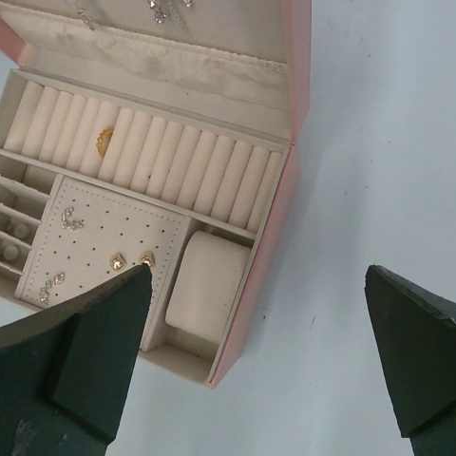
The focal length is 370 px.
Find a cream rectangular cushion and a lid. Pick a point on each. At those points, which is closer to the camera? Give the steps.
Cream rectangular cushion: pixel (213, 265), depth ≈ 24.4 cm
Lid: pixel (238, 51), depth ≈ 20.7 cm
Depths: 20.7 < 24.4
Closer to the camera: lid
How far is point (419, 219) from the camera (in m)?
0.302
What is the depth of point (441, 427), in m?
0.088
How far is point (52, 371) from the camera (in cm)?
7.9
